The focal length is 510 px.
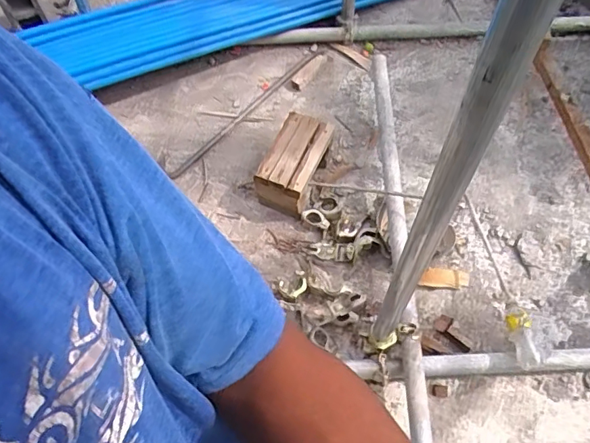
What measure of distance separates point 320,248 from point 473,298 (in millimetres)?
450

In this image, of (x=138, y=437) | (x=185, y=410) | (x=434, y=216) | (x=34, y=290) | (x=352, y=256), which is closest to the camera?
(x=34, y=290)

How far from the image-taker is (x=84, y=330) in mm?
209

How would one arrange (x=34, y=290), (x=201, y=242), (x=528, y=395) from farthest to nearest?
(x=528, y=395)
(x=201, y=242)
(x=34, y=290)

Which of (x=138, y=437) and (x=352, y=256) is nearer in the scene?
(x=138, y=437)

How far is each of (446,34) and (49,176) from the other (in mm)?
2013

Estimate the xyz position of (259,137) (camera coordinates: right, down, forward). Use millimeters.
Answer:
(-121, -288, 1727)

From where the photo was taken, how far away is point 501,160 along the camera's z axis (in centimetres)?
168.1

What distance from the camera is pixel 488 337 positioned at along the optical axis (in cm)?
133.9

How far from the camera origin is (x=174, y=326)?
0.902 feet

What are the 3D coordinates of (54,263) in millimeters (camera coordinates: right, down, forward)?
(-98, 17, 205)

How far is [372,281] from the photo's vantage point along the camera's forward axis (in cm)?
145.2

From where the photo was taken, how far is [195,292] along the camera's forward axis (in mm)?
274

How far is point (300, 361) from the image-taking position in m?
0.30

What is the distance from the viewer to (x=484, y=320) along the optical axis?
1371 millimetres

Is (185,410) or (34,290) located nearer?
(34,290)

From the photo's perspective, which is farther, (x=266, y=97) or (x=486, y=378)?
(x=266, y=97)

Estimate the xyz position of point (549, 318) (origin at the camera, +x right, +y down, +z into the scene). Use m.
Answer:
(0.686, 0.260, 1.364)

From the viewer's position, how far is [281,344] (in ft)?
1.02

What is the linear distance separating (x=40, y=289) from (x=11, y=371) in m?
0.03

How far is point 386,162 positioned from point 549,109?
65.6 cm

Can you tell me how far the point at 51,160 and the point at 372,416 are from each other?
208mm

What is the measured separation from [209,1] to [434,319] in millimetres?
1496
